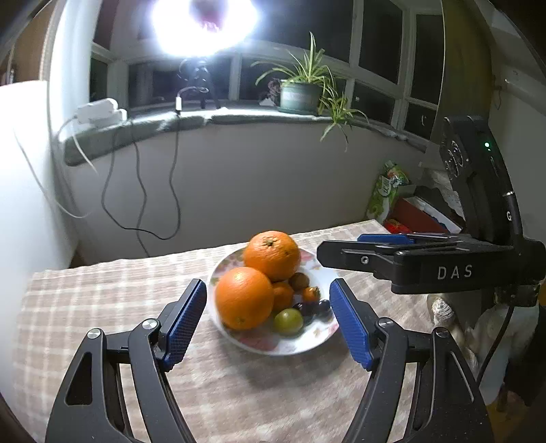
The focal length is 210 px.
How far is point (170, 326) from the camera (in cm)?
7.2
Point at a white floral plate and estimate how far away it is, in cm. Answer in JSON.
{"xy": [262, 340], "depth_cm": 20.2}
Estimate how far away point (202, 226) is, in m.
0.630
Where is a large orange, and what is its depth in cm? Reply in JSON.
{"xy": [243, 295], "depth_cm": 19.1}
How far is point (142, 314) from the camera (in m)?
0.223
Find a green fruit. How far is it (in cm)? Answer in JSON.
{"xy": [289, 320], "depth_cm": 21.4}
